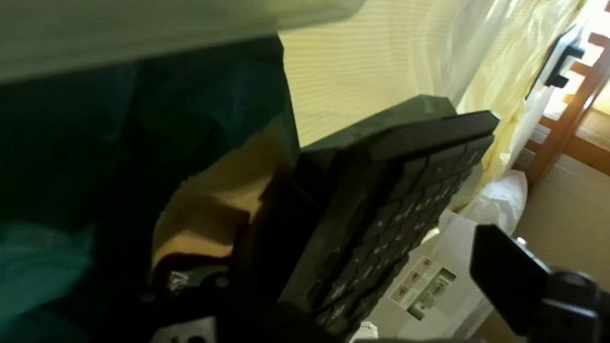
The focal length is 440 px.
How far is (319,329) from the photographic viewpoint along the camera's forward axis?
0.090 metres

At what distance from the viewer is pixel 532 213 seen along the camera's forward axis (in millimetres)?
1772

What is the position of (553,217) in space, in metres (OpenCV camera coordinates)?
(0.944, 0.176, 1.725)

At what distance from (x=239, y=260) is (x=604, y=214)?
1.835 metres

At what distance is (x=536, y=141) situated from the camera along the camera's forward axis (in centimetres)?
162.5

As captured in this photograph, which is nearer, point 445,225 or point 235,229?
point 235,229

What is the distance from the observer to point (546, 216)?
1740 millimetres

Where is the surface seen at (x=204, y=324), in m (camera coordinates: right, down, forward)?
(-0.026, 0.039, 0.111)

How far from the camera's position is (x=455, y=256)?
1.178m

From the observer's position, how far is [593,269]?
1682mm

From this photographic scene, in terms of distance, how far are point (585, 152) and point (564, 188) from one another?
0.153m

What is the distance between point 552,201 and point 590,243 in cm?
19.5

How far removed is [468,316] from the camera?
1083 millimetres

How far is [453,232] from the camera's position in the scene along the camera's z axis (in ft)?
4.027

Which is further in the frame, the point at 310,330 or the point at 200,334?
the point at 200,334

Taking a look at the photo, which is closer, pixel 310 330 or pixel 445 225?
pixel 310 330

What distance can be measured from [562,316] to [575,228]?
6.098ft
